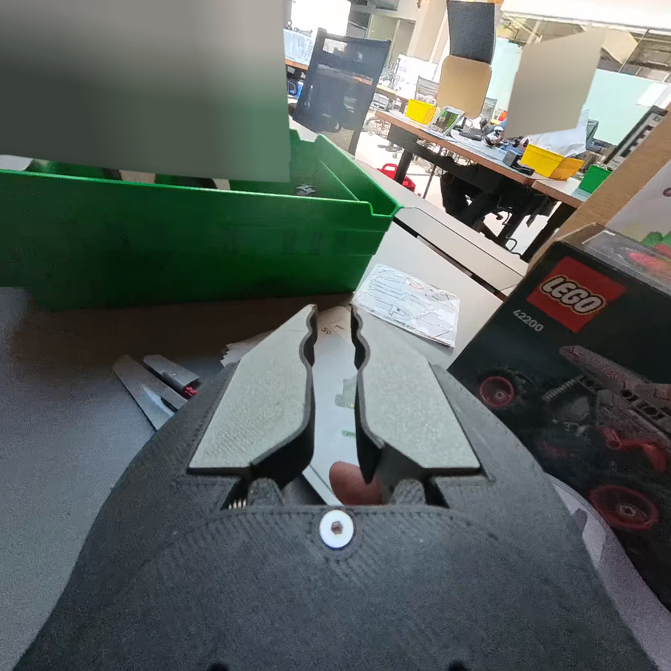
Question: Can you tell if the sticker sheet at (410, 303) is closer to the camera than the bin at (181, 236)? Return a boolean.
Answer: false

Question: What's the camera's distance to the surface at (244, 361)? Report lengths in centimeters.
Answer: 9.6 cm

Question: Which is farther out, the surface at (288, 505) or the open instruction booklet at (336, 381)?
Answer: the open instruction booklet at (336, 381)

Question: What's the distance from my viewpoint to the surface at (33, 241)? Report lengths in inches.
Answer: 6.4 in

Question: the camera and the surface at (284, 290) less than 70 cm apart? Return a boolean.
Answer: true

